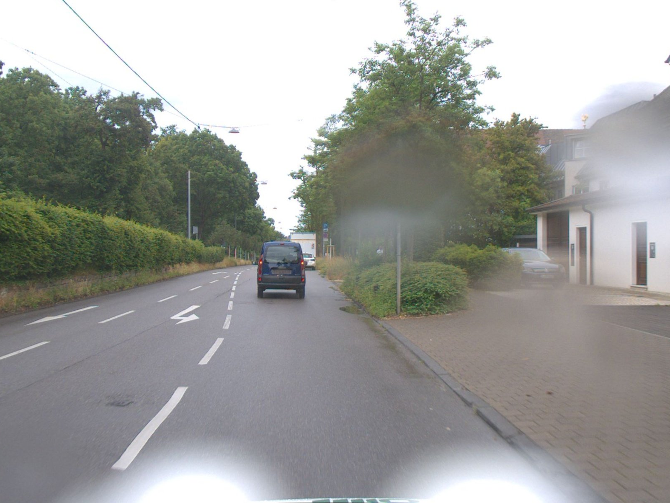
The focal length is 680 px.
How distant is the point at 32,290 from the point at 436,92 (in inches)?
496

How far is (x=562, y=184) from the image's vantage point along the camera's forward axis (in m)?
43.0

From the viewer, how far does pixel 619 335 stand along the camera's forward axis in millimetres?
10961

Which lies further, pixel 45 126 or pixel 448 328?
pixel 45 126

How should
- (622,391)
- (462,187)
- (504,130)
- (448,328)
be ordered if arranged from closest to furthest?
(622,391)
(448,328)
(462,187)
(504,130)

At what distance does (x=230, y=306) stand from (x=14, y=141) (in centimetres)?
2782

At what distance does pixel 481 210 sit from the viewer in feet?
128

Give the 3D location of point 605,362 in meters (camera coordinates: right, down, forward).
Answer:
(3.33, 1.30, 8.37)

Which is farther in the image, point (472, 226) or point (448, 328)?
point (472, 226)

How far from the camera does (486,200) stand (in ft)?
126

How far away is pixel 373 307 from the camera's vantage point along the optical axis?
17.3 metres

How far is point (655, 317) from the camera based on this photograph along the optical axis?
1392cm

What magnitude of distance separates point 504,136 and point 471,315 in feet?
92.6

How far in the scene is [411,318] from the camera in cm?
1520

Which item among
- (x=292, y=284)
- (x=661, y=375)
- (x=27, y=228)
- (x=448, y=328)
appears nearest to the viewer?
(x=661, y=375)

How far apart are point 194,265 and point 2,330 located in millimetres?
37020

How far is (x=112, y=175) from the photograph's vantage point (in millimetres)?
42871

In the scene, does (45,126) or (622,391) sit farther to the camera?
(45,126)

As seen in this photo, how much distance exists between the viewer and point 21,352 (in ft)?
33.6

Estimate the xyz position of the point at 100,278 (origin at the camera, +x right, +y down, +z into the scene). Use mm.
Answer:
(-9112, 998, 26181)

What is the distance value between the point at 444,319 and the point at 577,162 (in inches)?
1148

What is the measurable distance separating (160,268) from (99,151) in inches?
397

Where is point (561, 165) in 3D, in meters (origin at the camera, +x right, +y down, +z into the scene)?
(14.88, -5.38, 44.47)
